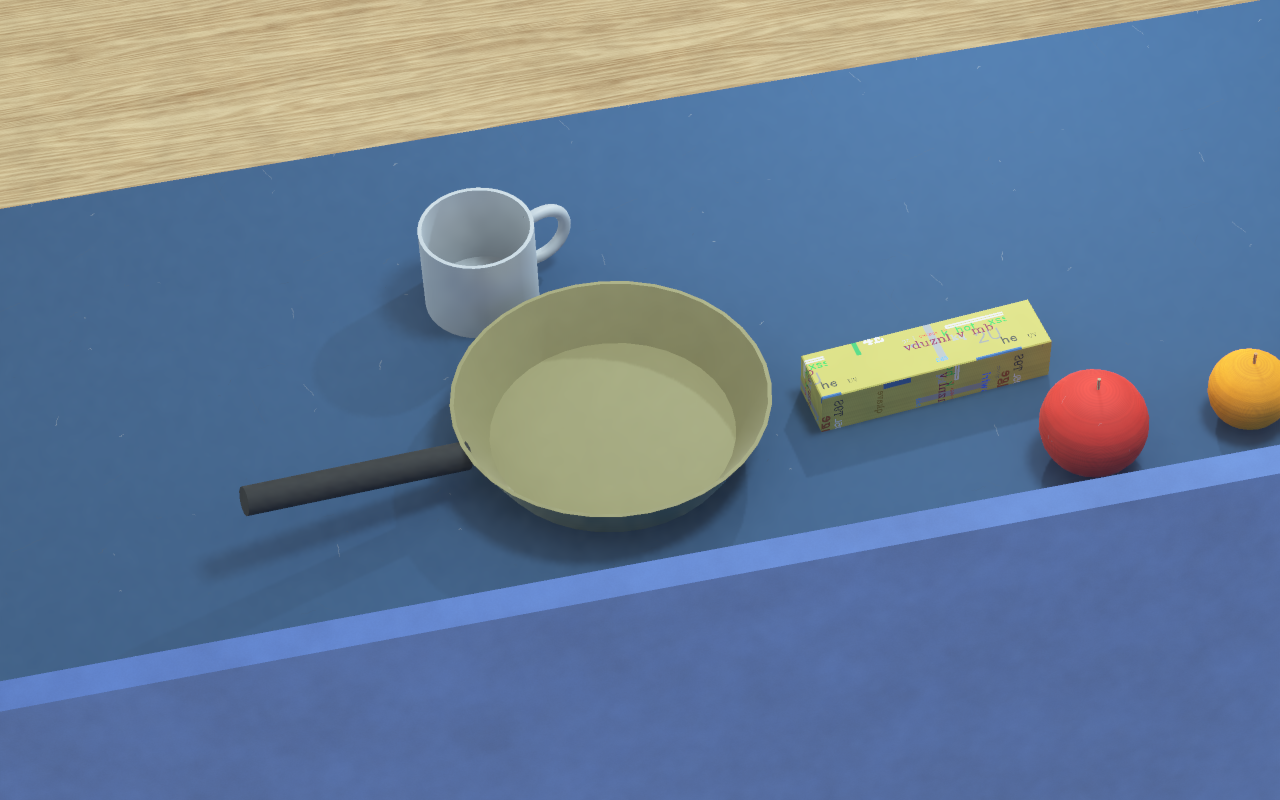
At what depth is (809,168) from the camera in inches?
96.38

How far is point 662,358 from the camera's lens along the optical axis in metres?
2.301

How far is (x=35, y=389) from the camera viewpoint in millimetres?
2304

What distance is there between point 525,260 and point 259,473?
0.262 metres

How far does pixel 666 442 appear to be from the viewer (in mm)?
2242

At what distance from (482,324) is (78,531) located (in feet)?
1.146

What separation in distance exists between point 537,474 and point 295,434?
0.191 metres

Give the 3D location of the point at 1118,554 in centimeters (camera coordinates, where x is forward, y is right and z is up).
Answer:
(166.3, 26.6, -8.6)

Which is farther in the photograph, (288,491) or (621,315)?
(621,315)

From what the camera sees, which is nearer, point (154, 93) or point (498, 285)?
point (498, 285)

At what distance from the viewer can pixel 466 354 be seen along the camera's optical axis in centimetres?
225.3

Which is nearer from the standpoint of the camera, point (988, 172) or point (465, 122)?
point (988, 172)

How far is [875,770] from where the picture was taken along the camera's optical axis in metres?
1.764

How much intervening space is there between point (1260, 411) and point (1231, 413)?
21 millimetres

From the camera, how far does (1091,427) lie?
7.084 ft

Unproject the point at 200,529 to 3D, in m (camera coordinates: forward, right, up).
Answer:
(2.202, -0.324, -0.095)

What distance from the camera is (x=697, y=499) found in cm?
216.2

